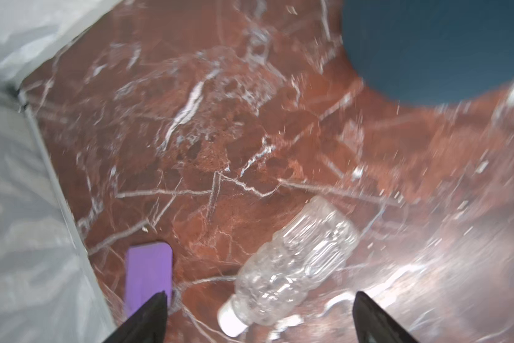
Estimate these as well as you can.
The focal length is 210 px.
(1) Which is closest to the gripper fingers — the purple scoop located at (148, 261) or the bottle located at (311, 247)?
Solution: bottle
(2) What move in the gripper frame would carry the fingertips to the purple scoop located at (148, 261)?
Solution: left: 0.142 m / down: 0.113 m / forward: 0.133 m
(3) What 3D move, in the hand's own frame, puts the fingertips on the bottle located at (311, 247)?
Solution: right: 0.046 m / down: 0.043 m / forward: 0.080 m
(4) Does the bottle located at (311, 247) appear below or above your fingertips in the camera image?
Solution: above
